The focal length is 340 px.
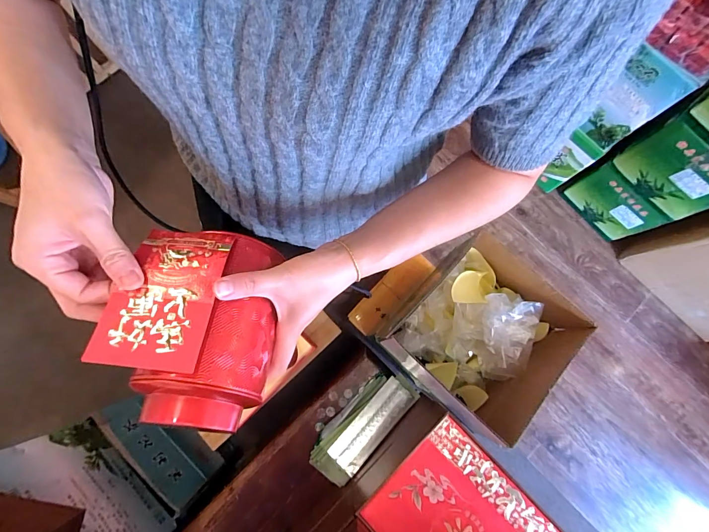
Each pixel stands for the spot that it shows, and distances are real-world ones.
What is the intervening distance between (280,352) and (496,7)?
28.0 cm

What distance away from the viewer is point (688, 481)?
1.36m

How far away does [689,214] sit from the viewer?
110.7cm

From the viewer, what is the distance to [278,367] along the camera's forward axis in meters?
0.31

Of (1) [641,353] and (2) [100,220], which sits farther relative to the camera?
(1) [641,353]

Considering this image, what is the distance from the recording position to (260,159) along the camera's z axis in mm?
264

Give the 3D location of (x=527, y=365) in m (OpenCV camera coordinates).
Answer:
(0.352, 0.202, 0.700)

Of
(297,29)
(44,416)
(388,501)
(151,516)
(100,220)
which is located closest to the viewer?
(297,29)

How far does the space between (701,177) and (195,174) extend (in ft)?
4.33

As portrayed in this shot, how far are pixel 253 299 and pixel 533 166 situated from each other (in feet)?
0.91

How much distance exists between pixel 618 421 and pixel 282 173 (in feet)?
5.50

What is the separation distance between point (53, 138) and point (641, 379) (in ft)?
5.99

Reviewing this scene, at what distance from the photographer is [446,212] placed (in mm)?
322

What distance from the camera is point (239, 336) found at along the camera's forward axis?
0.875ft

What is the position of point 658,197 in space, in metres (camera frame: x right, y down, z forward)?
(1.001, -0.226, 1.131)

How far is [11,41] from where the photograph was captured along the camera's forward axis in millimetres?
268

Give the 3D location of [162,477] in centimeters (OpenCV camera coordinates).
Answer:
(-47.7, 52.7, 85.4)

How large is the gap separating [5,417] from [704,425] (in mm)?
2673

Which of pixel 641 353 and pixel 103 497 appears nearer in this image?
pixel 103 497

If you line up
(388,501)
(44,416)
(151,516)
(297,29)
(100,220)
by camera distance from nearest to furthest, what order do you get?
(297,29)
(100,220)
(388,501)
(151,516)
(44,416)

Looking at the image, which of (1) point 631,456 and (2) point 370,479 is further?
(1) point 631,456

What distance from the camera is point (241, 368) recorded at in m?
0.26

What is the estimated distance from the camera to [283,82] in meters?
0.20
